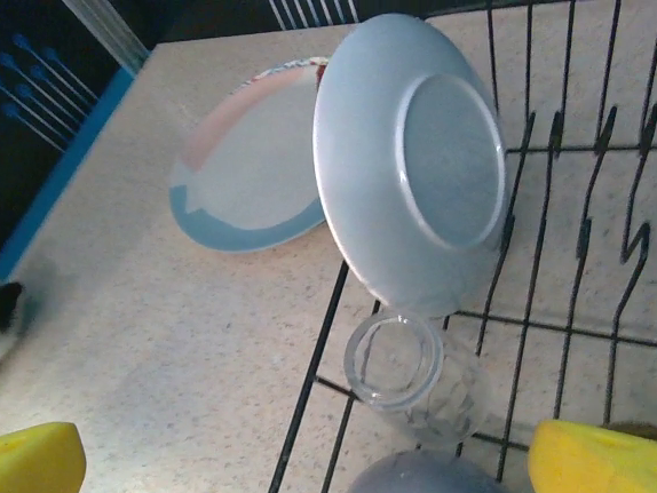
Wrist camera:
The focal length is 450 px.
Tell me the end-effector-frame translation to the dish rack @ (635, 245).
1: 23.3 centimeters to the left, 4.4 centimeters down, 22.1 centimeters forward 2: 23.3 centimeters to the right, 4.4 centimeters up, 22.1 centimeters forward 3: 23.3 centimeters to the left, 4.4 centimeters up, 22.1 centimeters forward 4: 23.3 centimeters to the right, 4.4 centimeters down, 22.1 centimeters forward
4: 23.3 centimeters to the right, 4.4 centimeters down, 22.1 centimeters forward
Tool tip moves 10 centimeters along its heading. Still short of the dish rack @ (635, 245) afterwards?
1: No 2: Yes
2: Yes
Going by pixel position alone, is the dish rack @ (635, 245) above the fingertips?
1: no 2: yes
2: yes
